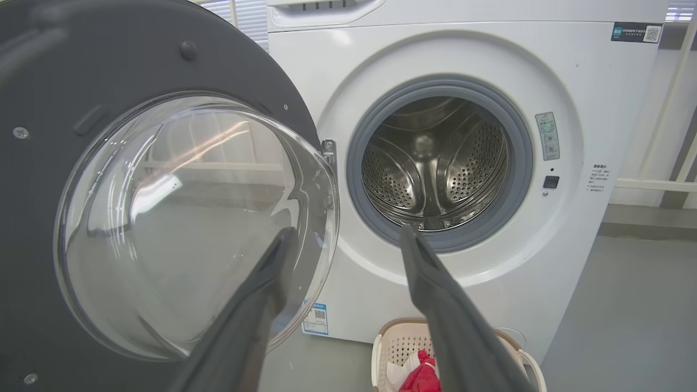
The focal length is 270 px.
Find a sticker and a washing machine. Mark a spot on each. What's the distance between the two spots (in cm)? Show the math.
Sticker: at (545, 117), depth: about 40.8 cm
Washing machine: at (521, 127), depth: about 41.9 cm
Offset across the image: about 3.6 cm
Depth offset = 41.9 - 40.8 = 1.1 cm
Distance = sqrt(offset across the image^2 + depth offset^2) = sqrt(3.6^2 + 1.1^2) = 3.8 cm
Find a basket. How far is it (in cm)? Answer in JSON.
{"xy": [403, 338], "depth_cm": 57.2}
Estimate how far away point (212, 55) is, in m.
0.24
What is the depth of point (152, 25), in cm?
19.6
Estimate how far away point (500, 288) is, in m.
0.51
